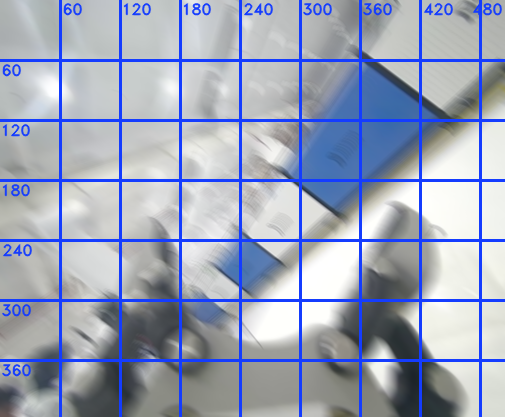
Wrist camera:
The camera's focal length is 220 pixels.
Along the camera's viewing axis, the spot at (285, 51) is 5.5 m out.
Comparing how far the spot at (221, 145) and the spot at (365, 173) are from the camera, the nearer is the spot at (365, 173).
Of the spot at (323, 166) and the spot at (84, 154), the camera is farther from the spot at (84, 154).
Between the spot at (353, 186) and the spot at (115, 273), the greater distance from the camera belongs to the spot at (115, 273).
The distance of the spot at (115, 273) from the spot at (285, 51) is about 6.7 m.
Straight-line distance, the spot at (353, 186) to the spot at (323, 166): 0.4 m.
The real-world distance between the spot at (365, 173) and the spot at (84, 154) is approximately 5.2 m.
